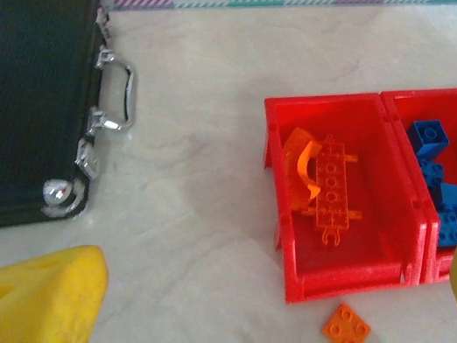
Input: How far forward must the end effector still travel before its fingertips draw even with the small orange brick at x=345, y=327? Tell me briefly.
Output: Still 0.126 m.
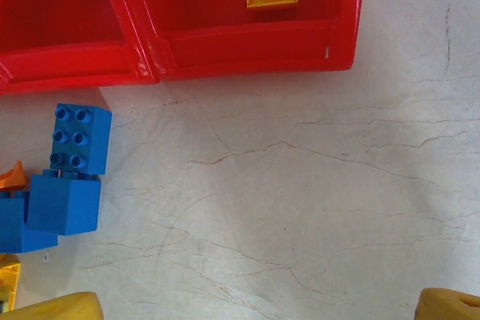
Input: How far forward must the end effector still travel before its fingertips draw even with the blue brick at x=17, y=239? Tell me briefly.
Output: Still 0.110 m.
